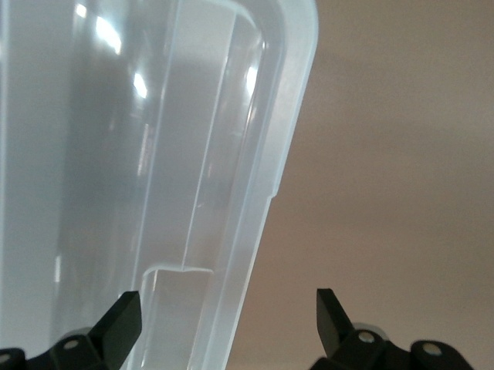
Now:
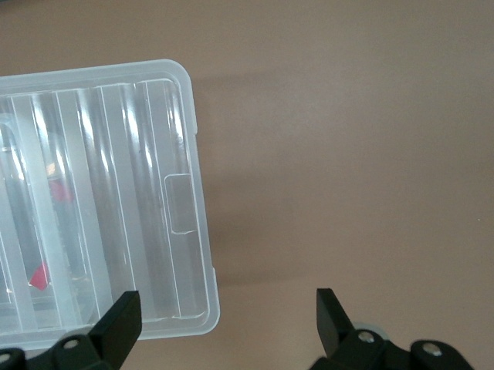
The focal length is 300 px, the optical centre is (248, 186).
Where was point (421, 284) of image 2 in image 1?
out of view
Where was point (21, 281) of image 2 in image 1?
out of view
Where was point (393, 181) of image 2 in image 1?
[439, 273]
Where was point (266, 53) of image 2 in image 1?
[368, 28]
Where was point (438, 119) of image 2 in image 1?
out of view
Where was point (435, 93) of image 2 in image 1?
out of view
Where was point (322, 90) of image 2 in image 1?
[417, 124]
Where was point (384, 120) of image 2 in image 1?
[468, 194]
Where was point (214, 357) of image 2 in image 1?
out of view
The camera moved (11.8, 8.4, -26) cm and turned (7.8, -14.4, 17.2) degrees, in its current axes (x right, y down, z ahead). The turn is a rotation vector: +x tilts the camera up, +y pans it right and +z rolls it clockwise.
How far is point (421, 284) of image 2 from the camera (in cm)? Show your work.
Same point in image 1: out of view, so can't triangulate
Estimated depth ≈ 61.9 cm
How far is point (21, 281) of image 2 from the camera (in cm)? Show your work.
Same point in image 1: out of view, so can't triangulate
Estimated depth ≈ 44.5 cm
